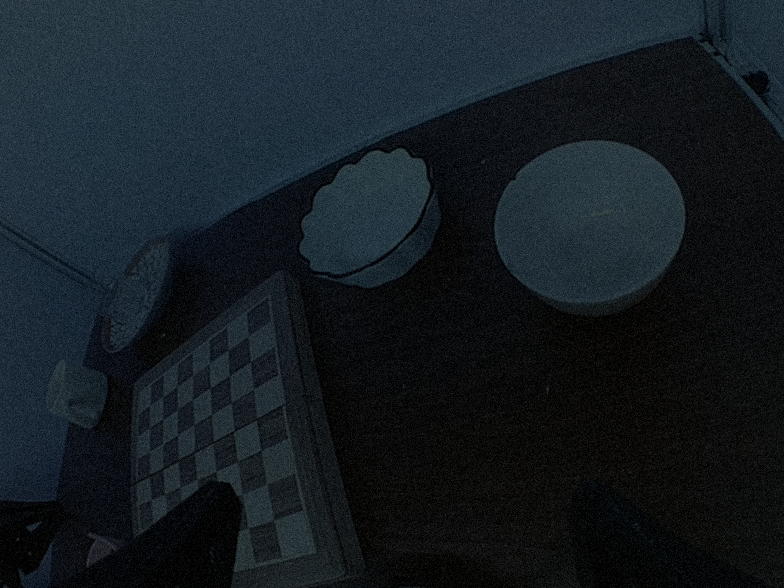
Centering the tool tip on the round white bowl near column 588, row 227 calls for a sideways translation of 127 millimeters to the right.
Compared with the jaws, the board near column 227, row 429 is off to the left.
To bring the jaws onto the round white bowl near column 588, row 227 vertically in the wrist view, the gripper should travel 22 millimeters up.
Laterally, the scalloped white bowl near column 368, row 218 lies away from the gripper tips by 32 millimeters to the left.
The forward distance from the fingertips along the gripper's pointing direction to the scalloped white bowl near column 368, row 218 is 329 millimeters.
